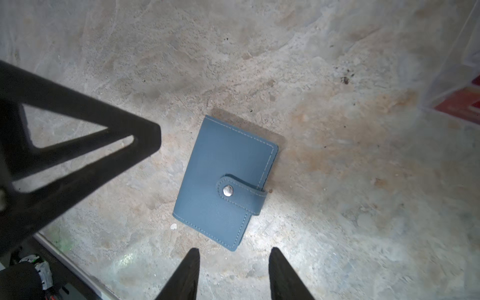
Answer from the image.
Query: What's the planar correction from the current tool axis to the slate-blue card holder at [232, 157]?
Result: right 3 millimeters, then up 20 millimeters
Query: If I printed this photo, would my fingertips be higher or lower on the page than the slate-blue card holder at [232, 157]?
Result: lower
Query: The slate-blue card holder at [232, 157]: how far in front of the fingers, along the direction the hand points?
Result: 79 millimeters
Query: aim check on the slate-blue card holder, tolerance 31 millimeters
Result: yes
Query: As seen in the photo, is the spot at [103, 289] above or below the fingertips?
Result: below
